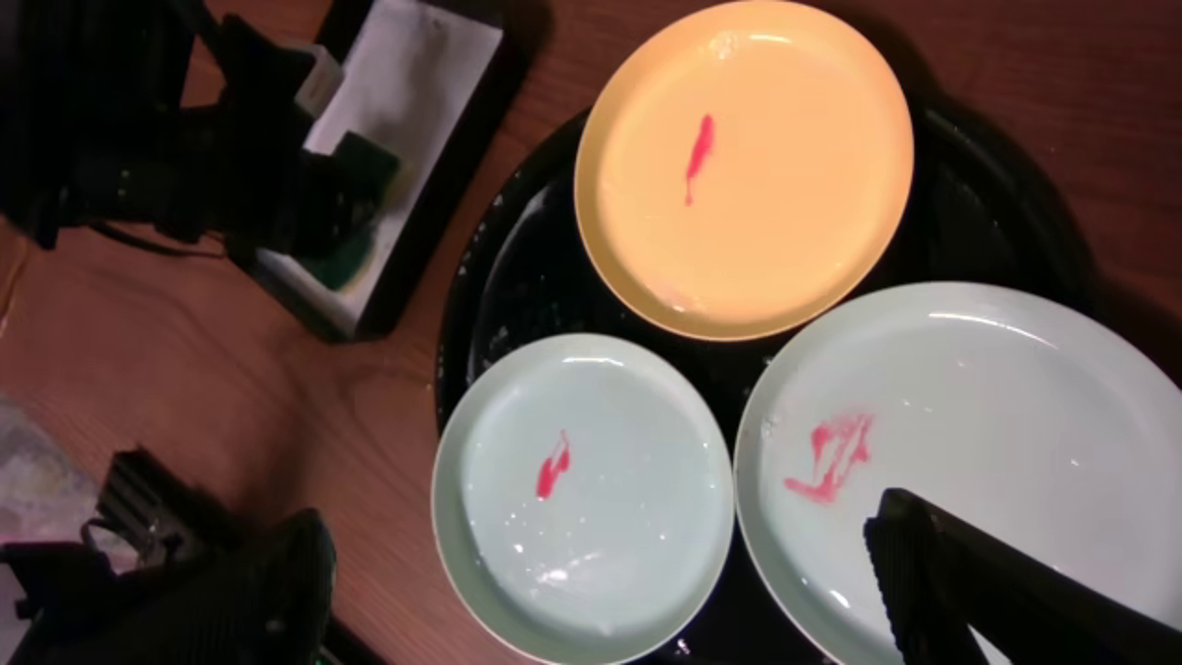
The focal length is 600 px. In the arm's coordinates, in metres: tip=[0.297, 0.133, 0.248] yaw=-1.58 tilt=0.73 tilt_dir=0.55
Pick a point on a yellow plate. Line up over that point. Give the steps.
Yellow plate: pixel (748, 167)
Where the gripper would land: (787, 472)
Error right in the image: about -0.012 m
Error up in the image: about 0.168 m
Image right, in the arm's axes = (cos(yaw), sin(yaw)) = (cos(-1.58), sin(-1.58)) = (-0.009, -1.000)
Image up, in the arm's axes = (-sin(yaw), cos(yaw)) = (1.000, -0.009)
Move = error right * image right + error up * image up = -0.012 * (-0.009, -1.000) + 0.168 * (1.000, -0.009) = (0.168, 0.010) m
Target = tip + move = (0.297, 0.133) + (0.168, 0.010) = (0.465, 0.143) m
Distance to move = sqrt(0.168^2 + 0.010^2) = 0.168 m
Lined up already (within 0.02 m)? 0.168 >= 0.02, so no
